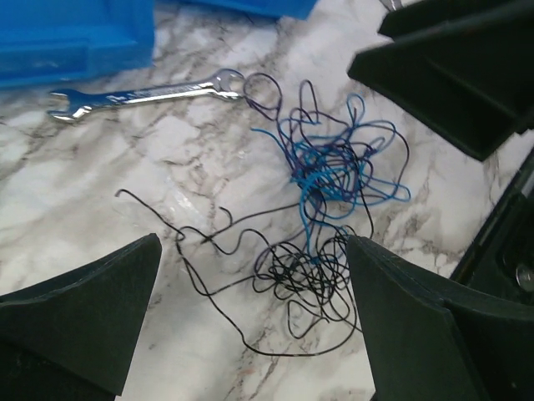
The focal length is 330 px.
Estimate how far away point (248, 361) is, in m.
0.231
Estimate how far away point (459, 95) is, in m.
0.151
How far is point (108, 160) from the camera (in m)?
0.230
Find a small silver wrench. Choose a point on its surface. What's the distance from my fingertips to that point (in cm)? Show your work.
Where the fingertips would meet: pixel (255, 245), depth ≈ 14.9 cm
Small silver wrench: pixel (82, 104), depth ≈ 23.0 cm
Forward = object depth - fingertip depth = 23.0 - 14.9 = 8.1 cm
Right of the fingertips ≈ -12.7 cm
Down from the fingertips ≈ -9.0 cm
Total distance = √(forward² + right² + down²) = √(8.1² + (-12.7)² + (-9.0)²) = 17.5 cm
